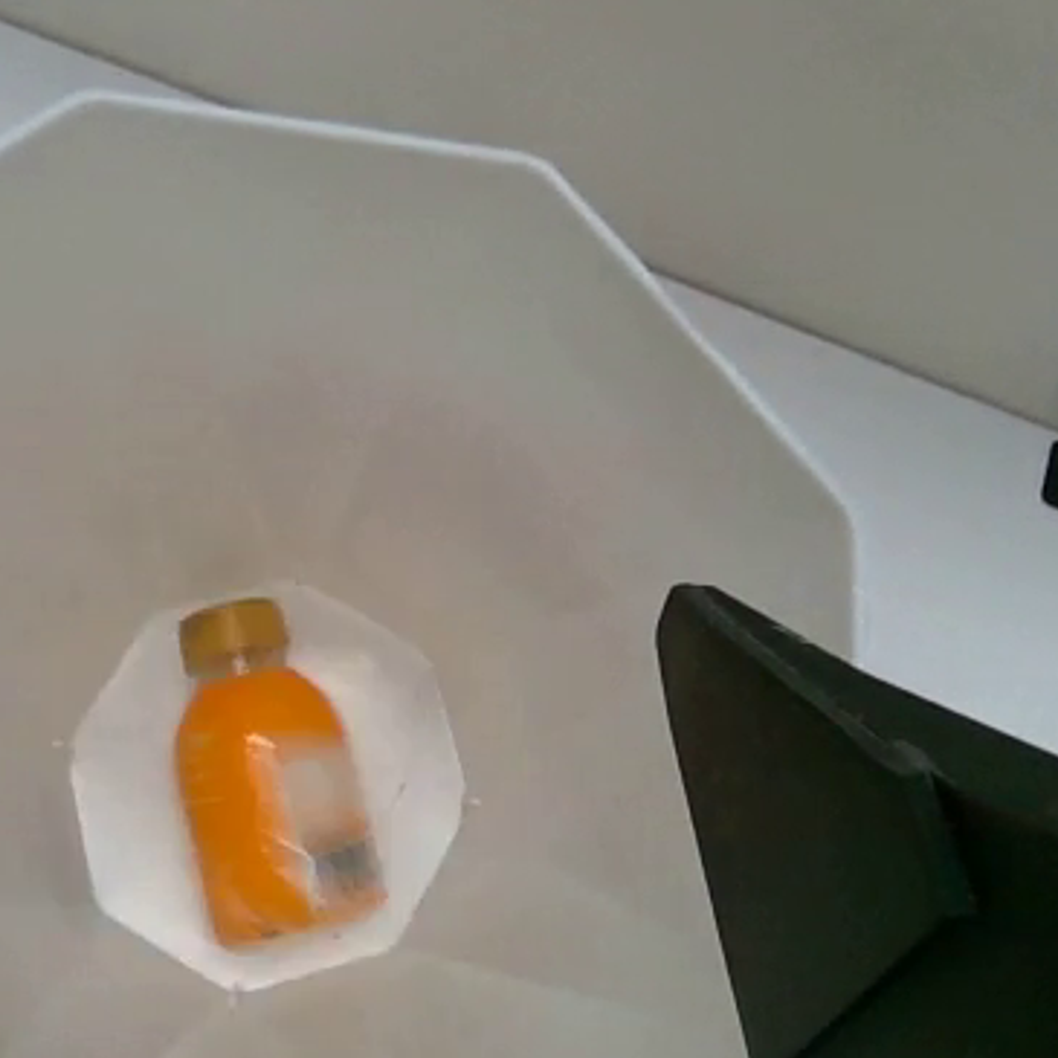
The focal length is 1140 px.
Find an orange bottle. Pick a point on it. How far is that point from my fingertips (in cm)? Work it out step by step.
Where the fingertips would meet: at (317, 613), depth ≈ 14.9 cm
Orange bottle: at (271, 789), depth ≈ 41.5 cm
Ahead = object depth − fingertip depth = 41.5 − 14.9 = 26.6 cm
Right of the fingertips ≈ -2.8 cm
Down from the fingertips ≈ 9.4 cm
Distance = √(ahead² + right² + down²) = √(26.6² + (-2.8)² + 9.4²) = 28.4 cm
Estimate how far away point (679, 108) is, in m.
0.442
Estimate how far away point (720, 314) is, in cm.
53.6
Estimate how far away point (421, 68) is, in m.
0.476
